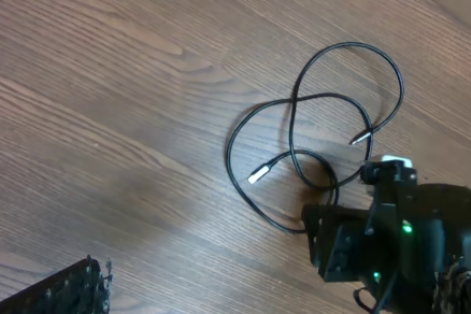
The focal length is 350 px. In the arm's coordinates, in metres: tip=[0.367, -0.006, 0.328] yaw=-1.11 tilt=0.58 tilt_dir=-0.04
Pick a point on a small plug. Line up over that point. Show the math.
Small plug: at (259, 172)
Where the gripper would land: (190, 197)
Gap right in the picture ≈ 0.083 m
Gap up in the picture ≈ 0.030 m
Picture right, in the arm's axes = (cos(yaw), sin(yaw)) = (cos(-1.11), sin(-1.11)) = (0.445, -0.896)
Picture up, in the arm's axes = (-sin(yaw), cos(yaw)) = (0.896, 0.445)
Move = gap right * picture right + gap up * picture up = 0.083 * (0.445, -0.896) + 0.030 * (0.896, 0.445) = (0.064, -0.061) m
Target = tip + move = (0.367, -0.006) + (0.064, -0.061) = (0.431, -0.067) m
Length of the move = sqrt(0.064^2 + (-0.061)^2) = 0.088 m
Lined up to begin with (within 0.02 m)? 0.088 >= 0.02, so no
